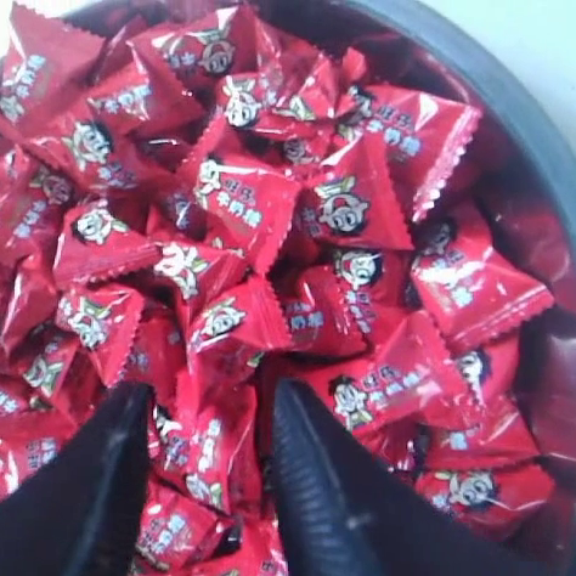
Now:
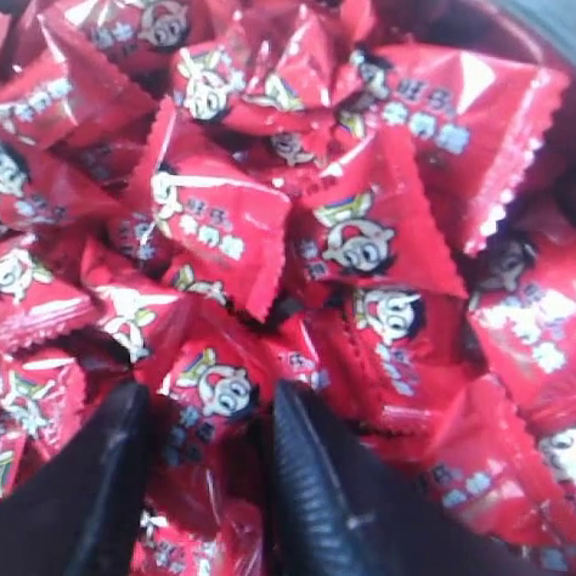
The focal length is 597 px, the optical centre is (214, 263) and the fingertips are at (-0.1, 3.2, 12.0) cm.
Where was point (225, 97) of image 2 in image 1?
[255, 111]
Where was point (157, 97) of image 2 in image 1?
[205, 108]
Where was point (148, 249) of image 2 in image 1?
[184, 222]
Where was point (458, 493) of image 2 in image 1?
[397, 385]
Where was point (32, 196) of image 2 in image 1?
[112, 163]
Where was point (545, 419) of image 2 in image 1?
[458, 341]
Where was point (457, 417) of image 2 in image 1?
[400, 337]
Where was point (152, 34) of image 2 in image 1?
[208, 63]
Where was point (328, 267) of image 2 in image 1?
[322, 228]
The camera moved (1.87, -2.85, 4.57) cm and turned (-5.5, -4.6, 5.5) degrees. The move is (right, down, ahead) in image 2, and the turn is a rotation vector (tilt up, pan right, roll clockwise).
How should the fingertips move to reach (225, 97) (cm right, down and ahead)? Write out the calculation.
Same point in image 1: (255, 111)
Lens distortion: small
With the camera's turn undone = (255, 111) rotated by (5.5, 4.6, -5.5) degrees = (287, 41)
Disparity in x = 287 - 225 = 62 px
Pixels from centre = 287 - 214 = 73 px
Depth = (focal length * move right - pixels from centre * move ahead) / disparity = (597 * 1.87 - 73 * 4.57) / 62 = (1116.39 - 333.61) / 62 = 782.78 / 62 = 12.6 cm
Right of the camera = (x - centre x) * depth / focal length = (225 - 214) * 12.6 / 597 = 0.2 cm
Down from the camera = (y - centre y) * depth / focal length = (97 - 263) * 12.6 / 597 = -3.5 cm
Offset = (right, down, depth) - fingertips = (0.2, -3.5, 12.6) - (-0.1, 3.2, 12.0) = (0.3, -6.7, 0.6) cm
Between the fingers? no
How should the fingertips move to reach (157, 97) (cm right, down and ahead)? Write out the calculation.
Same point in image 1: (205, 108)
Lens distortion: small
With the camera's turn undone = (205, 108) rotated by (5.5, 4.6, -5.5) degrees = (235, 44)
Disparity in x = 235 - 157 = 78 px
Pixels from centre = 235 - 214 = 21 px
Depth = (focal length * move right - pixels from centre * move ahead) / disparity = (597 * 1.87 - 21 * 4.57) / 78 = (1116.39 - 95.97) / 78 = 1020.42 / 78 = 13.1 cm
Right of the camera = (x - centre x) * depth / focal length = (157 - 214) * 13.1 / 597 = -1.3 cm
Down from the camera = (y - centre y) * depth / focal length = (97 - 263) * 13.1 / 597 = -3.6 cm
Offset = (right, down, depth) - fingertips = (-1.3, -3.6, 13.1) - (-0.1, 3.2, 12.0) = (-1.2, -6.8, 1.1) cm
Between the fingers? no
